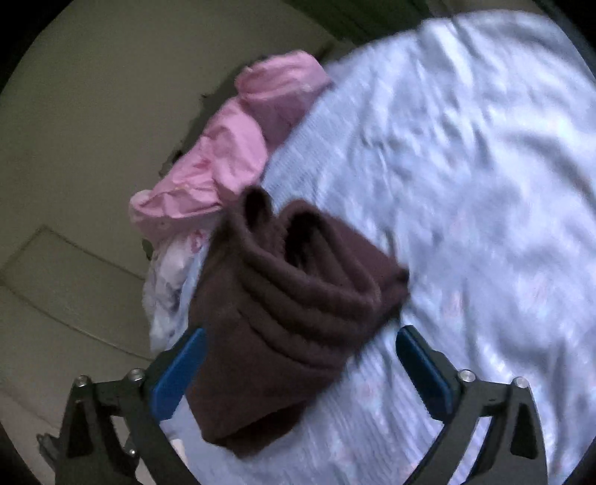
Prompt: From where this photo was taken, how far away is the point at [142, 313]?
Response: 65.4 in.

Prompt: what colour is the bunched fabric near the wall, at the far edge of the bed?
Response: it's pink.

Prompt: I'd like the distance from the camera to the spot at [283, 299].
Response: 5.9 in.

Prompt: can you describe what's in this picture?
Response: a two-fingered gripper is held over a rumpled piece of dark brown cloth on a light blue sheet, with some pink fabric bunched up behind it near a pale wall.

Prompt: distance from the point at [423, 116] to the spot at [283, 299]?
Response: 10.3 in.

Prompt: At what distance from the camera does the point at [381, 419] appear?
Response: 5.5 in.

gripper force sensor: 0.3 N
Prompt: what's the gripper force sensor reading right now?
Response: 0.3 N

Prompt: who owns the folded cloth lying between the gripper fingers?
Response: can't tell from the photo

